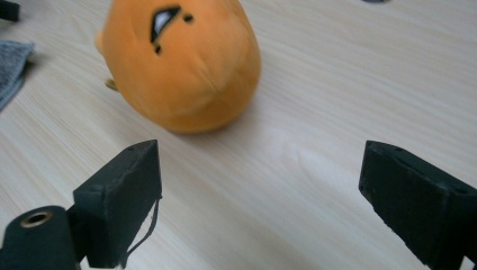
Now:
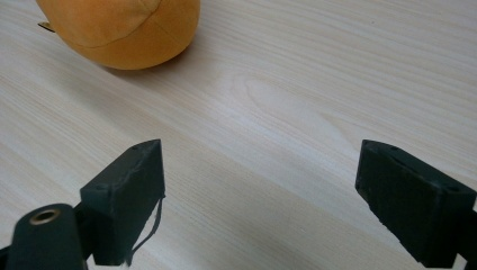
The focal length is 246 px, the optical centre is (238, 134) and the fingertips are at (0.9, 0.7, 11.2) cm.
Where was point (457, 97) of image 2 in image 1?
out of view
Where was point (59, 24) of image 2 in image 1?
[126, 90]
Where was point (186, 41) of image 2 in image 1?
[242, 108]
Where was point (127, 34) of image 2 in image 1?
[193, 111]
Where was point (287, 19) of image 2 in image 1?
[341, 83]
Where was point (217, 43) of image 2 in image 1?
[268, 103]
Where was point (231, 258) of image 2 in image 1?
out of view
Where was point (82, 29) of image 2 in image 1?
[150, 102]
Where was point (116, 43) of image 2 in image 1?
[180, 116]
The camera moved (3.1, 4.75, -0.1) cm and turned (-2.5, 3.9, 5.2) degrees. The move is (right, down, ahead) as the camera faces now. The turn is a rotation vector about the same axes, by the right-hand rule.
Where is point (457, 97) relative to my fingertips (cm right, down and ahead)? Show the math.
Same point in image 1: out of view, so can't triangulate
Depth by eye ≈ 19.9 cm
Right of the camera ≈ 18.0 cm
Down from the camera ≈ -3.1 cm
Offset = (right, down, depth) - fingertips = (18.0, -3.1, 19.9) - (0.9, 0.7, 11.2) = (17.1, -3.8, 8.7) cm
If I closed now, would that point be between the fingertips? no
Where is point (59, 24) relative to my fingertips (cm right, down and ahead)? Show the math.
Same point in image 1: (126, 90)
Lens distortion: small
Corrected for the turn = (126, 90) rotated by (2.5, -3.9, -5.2) degrees = (100, 89)
Shift in y = 89 - 24 = 65 px
Pixels from centre = 89 - 134 = -45 px
Depth = (focal length · move down - pixels from centre · move ahead) / shift = (246 · 4.75 - (-45) · (-0.1)) / 65 = (1168.5 - 4.5) / 65 = 1164 / 65 = 17.9 cm
Right of the camera ≈ -13.2 cm
Down from the camera ≈ -8.2 cm
Offset = (right, down, depth) - fingertips = (-13.2, -8.2, 17.9) - (0.9, 0.7, 11.2) = (-14.1, -8.9, 6.7) cm
If I closed now, would that point be between the fingertips? no
